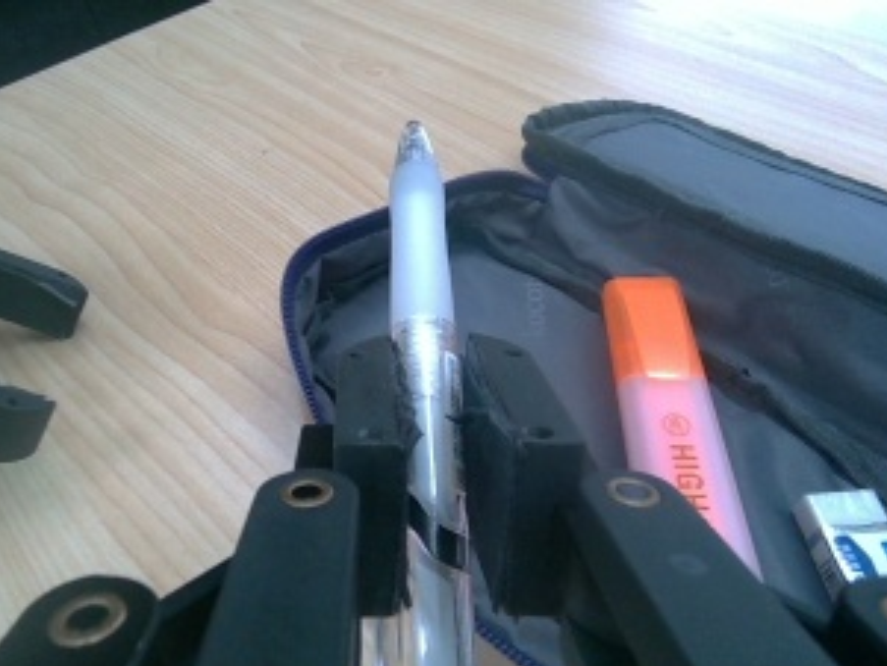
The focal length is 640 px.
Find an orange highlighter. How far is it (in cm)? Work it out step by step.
Pixel: (658, 384)
Edge pixels: (625, 443), (716, 417)
Span in pixels = sqrt((716 - 625)**2 + (443 - 417)**2) = 95 px
Physical span ~ 2.5 cm
Distance = focal length * physical span / span in pixels = 640 * 2.5 / 95 = 16.8 cm
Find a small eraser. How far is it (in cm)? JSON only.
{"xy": [856, 537], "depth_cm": 15.7}
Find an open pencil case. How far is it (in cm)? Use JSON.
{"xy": [785, 207], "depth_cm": 22.0}
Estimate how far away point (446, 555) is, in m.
0.08
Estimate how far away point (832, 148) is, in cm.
28.9
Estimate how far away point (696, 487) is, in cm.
16.0
